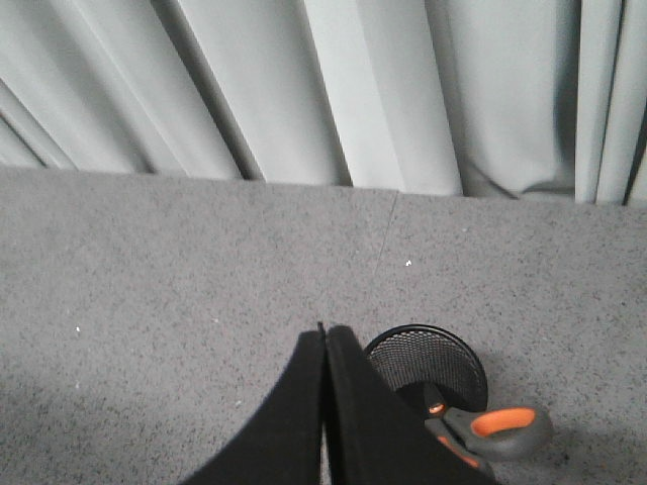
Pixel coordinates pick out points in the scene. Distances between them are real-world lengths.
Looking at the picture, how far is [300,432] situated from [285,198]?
54.3 centimetres

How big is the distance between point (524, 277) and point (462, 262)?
5.8 centimetres

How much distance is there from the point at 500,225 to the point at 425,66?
18.1 cm

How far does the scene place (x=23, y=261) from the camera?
0.639 meters

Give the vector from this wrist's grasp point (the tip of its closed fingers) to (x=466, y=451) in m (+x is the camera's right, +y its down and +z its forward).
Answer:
(0.075, 0.087, 0.153)

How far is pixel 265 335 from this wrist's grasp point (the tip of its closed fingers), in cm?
38.6

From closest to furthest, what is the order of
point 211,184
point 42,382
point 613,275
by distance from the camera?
point 613,275 → point 42,382 → point 211,184

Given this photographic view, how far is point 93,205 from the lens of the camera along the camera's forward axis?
0.680 meters

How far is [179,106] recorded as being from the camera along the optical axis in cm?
57.6

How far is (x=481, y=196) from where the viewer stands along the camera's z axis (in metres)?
0.573

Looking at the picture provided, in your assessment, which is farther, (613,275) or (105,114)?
(105,114)

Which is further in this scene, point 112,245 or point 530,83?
point 112,245

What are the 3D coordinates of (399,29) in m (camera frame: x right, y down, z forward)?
(0.062, -0.173, 0.426)

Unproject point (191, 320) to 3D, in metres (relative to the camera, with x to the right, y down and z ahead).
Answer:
(-0.143, 0.094, 0.523)

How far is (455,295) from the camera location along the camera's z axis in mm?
474

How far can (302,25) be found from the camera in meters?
0.491

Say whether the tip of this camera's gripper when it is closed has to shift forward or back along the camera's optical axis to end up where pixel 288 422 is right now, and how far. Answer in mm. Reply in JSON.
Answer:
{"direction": "back", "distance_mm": 43}

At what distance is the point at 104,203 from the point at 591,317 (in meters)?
0.597

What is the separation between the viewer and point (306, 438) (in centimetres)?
7.0

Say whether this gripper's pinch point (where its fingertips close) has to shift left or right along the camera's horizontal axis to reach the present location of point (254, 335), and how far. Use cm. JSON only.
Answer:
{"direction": "left", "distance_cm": 7.4}

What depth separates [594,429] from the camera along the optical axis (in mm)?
377

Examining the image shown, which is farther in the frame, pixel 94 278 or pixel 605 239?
pixel 94 278

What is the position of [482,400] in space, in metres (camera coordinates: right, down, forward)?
(0.100, 0.108, 0.320)

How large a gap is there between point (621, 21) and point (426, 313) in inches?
11.25

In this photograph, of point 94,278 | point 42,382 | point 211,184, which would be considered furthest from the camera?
point 211,184

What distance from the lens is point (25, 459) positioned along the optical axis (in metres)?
0.462

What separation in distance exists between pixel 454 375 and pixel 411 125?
0.255m
